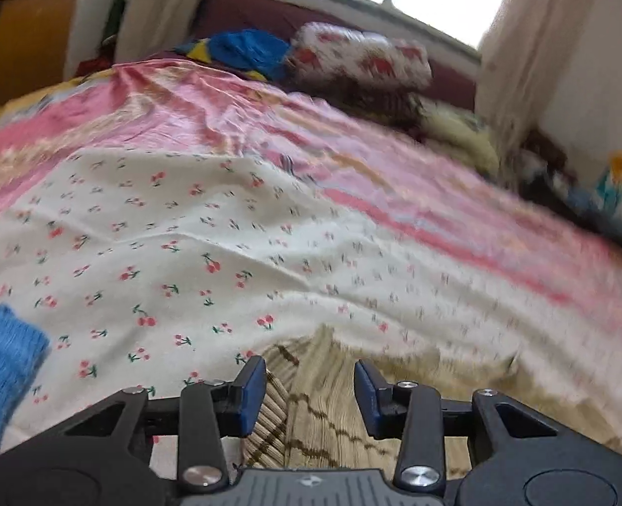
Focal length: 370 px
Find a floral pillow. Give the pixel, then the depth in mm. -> [361, 55], 1326 mm
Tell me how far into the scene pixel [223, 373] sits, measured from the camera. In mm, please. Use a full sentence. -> By my estimate, pixel [223, 373] is 215 mm from the camera.
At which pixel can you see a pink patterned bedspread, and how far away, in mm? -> [217, 118], 606 mm
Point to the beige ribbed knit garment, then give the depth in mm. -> [331, 412], 200 mm
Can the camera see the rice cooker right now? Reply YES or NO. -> NO
